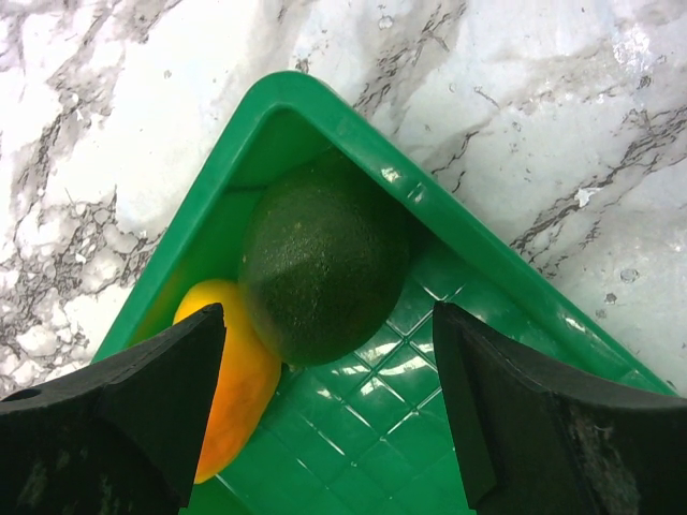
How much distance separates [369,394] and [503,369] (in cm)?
14.2

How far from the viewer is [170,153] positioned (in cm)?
22.4

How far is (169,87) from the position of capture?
21.5 cm

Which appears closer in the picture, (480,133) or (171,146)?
(480,133)

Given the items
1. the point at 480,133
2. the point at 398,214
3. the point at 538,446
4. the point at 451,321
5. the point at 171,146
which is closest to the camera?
the point at 538,446

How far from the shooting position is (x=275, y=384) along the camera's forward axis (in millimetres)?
206

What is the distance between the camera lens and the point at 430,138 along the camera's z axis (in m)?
0.182

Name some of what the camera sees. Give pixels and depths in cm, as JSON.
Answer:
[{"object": "yellow-orange fruit", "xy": [232, 376], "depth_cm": 18.0}, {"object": "dark green fruit", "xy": [317, 269], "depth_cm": 14.2}]

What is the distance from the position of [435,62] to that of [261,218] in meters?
0.098

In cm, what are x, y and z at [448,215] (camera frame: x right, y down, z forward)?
(3.0, -1.4, 12.6)

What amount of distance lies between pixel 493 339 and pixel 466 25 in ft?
0.429

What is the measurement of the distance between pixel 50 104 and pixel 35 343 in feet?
0.547

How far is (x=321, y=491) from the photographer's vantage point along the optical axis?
0.243m

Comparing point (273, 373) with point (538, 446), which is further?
point (273, 373)

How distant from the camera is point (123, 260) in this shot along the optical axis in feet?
0.824

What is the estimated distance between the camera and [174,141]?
221 mm

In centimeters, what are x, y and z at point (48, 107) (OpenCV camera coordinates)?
(-17.3, -8.9, 24.2)

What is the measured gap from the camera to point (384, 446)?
22.3cm
